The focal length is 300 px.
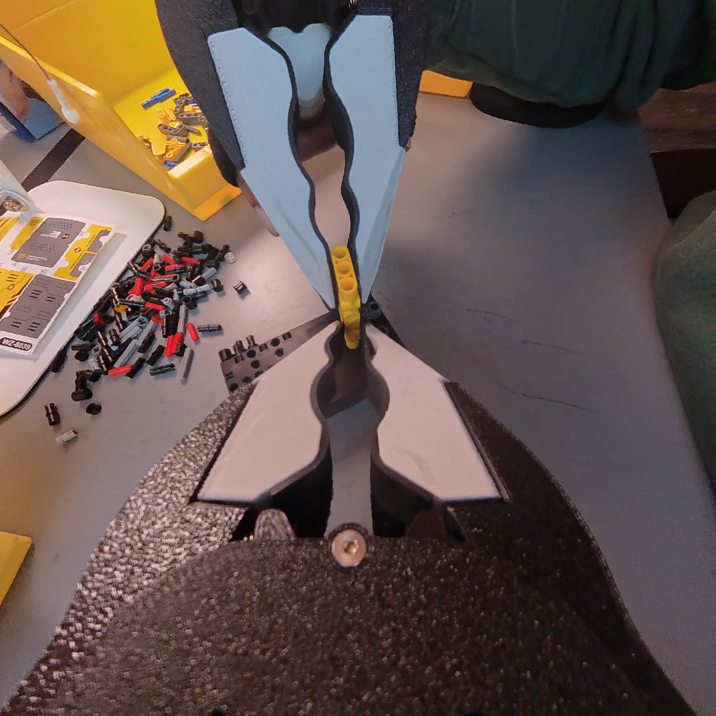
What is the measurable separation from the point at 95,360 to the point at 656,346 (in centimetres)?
37.8

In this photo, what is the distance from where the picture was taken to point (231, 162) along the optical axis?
140 millimetres

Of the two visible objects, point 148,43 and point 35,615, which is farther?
point 148,43

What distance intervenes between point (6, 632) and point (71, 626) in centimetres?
20.2

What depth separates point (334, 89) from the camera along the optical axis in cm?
11.1

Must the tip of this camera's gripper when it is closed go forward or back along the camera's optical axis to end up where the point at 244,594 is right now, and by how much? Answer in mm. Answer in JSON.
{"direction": "back", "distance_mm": 106}

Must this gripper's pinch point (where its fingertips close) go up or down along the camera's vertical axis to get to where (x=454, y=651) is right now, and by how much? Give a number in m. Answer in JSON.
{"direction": "down", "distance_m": 0.055}

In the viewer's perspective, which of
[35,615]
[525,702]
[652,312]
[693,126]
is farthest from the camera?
[693,126]

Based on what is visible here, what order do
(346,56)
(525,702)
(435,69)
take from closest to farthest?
(525,702) → (346,56) → (435,69)

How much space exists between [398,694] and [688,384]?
230 mm

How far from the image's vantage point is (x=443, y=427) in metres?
0.081

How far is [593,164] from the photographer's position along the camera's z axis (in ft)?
0.850

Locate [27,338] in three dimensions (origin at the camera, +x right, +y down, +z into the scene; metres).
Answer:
(-0.248, -0.015, 0.226)

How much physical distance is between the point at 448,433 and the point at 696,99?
7.430 feet

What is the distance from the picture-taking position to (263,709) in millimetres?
37

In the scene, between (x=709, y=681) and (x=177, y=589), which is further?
(x=709, y=681)

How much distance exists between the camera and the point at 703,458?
0.531 ft

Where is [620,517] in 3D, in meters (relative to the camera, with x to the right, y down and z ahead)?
(0.135, 0.082, 0.154)

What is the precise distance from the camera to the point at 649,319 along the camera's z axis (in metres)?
0.197

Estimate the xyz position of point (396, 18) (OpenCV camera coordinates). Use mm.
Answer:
(14, -122, 108)

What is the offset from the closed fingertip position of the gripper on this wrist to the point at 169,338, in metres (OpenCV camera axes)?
(-0.137, 0.000, 0.066)

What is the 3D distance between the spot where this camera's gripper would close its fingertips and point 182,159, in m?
0.305

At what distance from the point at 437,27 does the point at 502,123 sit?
5.42 inches

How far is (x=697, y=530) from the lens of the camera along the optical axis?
0.149m

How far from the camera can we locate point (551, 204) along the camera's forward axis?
9.64 inches

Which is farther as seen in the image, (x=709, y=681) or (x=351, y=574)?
(x=709, y=681)

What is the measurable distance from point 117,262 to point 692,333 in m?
0.411
